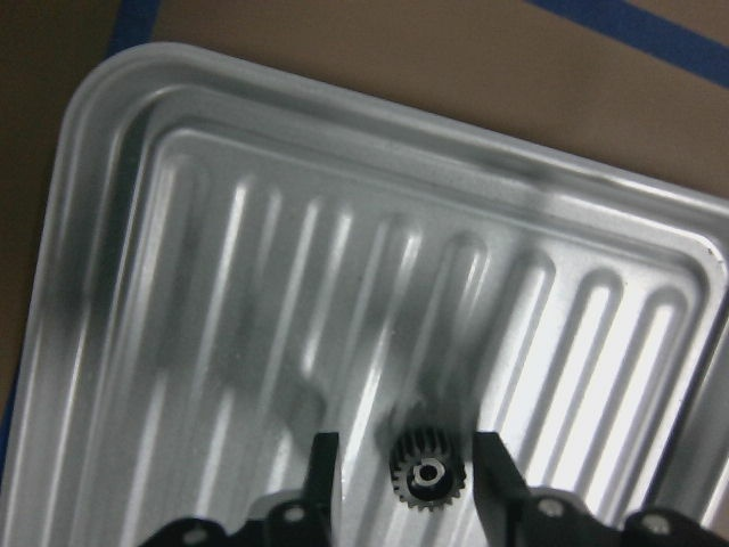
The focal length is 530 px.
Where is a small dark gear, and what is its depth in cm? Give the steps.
Position in the image: (414, 455)
Edge pixels: (418, 429), (434, 507)
Span in the image = √((434 - 418)² + (507 - 429)²) = 80 px
True span ≈ 2.2 cm
Depth = focal length × true span / span in the image = 530 × 2.2 / 80 = 14.6 cm
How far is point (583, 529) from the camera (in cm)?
10.2
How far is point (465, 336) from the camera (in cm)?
15.5
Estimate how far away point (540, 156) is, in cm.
14.0
